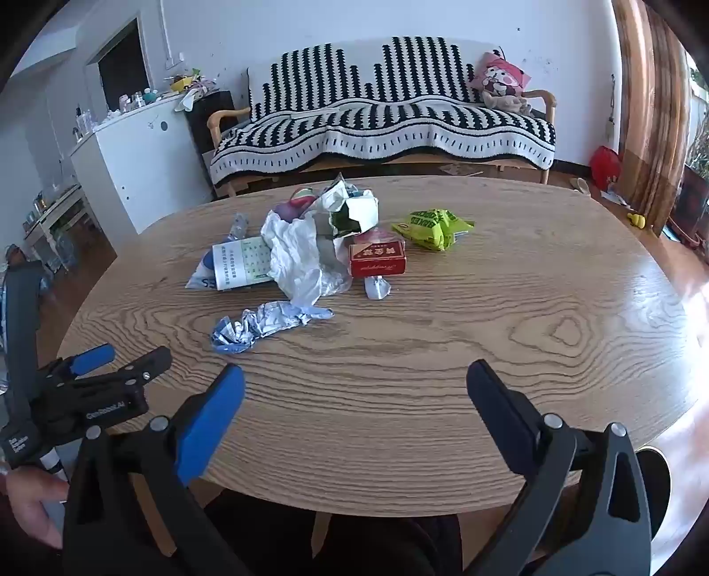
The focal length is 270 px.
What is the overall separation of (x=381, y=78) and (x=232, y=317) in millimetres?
1531

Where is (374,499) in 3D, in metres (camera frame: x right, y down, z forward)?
(0.013, 0.146, 0.149)

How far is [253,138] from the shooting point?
3.342 feet

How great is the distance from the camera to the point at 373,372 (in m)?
0.22

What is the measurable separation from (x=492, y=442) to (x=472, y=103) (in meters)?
1.62

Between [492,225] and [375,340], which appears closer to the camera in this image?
[375,340]

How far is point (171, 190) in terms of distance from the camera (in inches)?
49.47

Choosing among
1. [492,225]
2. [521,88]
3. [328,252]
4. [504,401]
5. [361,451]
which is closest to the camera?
[504,401]

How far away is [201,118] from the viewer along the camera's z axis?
1281 mm

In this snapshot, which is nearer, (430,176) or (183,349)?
(183,349)

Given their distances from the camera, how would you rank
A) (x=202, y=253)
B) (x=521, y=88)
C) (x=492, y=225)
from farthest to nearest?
1. (x=521, y=88)
2. (x=202, y=253)
3. (x=492, y=225)

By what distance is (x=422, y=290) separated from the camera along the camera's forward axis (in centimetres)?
28.5

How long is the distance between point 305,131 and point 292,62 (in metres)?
0.74

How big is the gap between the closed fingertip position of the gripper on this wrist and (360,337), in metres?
0.12

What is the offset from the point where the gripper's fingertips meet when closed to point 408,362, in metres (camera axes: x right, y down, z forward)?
(0.044, 0.025, 0.098)

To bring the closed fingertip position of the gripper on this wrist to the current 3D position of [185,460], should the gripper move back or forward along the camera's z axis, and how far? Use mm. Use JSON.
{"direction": "back", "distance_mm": 74}

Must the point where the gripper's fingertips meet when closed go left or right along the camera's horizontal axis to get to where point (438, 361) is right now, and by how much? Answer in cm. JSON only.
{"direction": "right", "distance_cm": 7.1}

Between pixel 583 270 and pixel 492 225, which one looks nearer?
pixel 583 270

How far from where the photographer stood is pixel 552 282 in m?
0.27

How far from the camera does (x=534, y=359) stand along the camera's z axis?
0.20m

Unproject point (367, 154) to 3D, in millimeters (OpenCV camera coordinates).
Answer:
(46, -554, 1009)

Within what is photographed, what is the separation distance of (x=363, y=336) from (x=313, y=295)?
0.202 feet

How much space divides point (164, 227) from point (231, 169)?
699 mm

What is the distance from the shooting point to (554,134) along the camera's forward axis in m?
0.82

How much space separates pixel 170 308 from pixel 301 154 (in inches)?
36.55

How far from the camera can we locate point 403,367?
22.5 centimetres

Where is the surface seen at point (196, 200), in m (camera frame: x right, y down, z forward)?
(-1.060, -0.599, 1.503)
